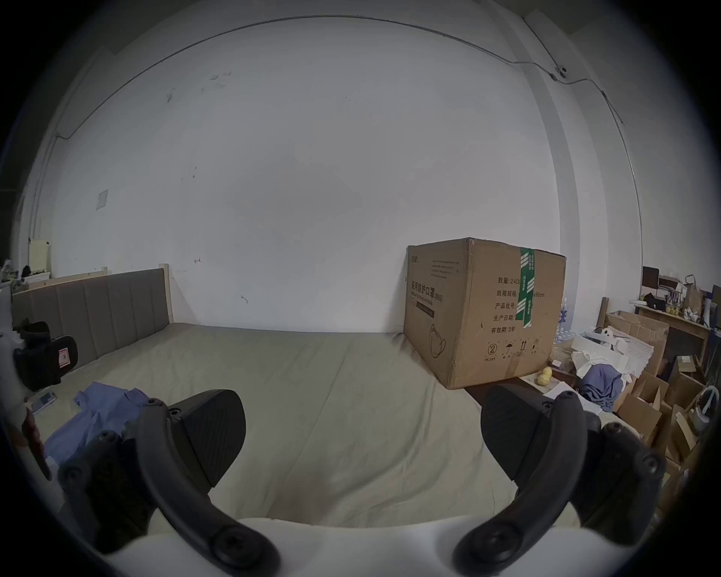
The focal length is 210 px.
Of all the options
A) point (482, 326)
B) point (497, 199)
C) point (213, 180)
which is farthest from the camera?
point (497, 199)

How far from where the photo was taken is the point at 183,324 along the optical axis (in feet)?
3.437

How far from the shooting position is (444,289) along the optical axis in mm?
726

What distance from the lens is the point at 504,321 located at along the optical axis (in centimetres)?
60.6

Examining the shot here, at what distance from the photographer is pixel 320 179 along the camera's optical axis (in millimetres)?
1070

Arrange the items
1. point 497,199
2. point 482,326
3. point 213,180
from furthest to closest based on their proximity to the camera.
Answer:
point 497,199 → point 213,180 → point 482,326

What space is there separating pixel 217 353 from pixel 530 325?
4.112ft

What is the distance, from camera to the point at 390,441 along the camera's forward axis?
1.345 feet

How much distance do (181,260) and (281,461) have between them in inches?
51.48

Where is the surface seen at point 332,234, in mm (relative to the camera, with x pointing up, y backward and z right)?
(293, -1123, -148)

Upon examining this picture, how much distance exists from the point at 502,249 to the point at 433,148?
0.911m

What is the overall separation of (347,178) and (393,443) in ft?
3.900

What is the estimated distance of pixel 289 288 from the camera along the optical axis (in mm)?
1137

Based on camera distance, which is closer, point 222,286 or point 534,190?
point 222,286

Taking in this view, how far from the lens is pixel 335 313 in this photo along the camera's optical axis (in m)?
1.184

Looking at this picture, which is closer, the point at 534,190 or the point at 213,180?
the point at 213,180

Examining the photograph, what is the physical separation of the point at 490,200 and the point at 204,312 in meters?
1.981

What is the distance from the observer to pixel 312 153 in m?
1.039

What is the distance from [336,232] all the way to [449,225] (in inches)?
26.48

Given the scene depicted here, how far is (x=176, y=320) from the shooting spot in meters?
1.071

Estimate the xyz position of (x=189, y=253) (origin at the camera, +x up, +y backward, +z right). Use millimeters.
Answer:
(223, -1037, -1054)

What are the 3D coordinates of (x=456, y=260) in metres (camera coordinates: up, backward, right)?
(0.093, -0.643, 0.311)

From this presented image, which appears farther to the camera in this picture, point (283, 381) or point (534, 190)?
point (534, 190)
